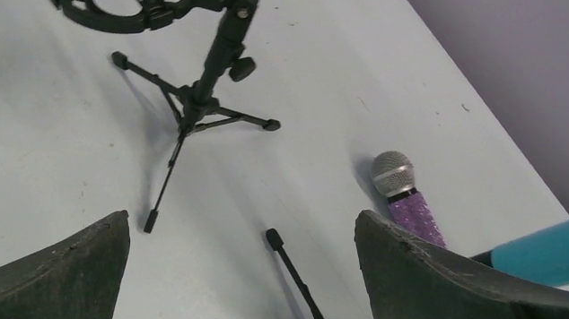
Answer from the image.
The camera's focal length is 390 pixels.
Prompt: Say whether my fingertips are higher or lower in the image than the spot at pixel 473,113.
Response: lower

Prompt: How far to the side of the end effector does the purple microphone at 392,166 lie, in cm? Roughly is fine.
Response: right: 17

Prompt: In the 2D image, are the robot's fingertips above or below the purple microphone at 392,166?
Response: below

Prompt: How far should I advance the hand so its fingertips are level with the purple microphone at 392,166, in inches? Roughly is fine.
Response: 8

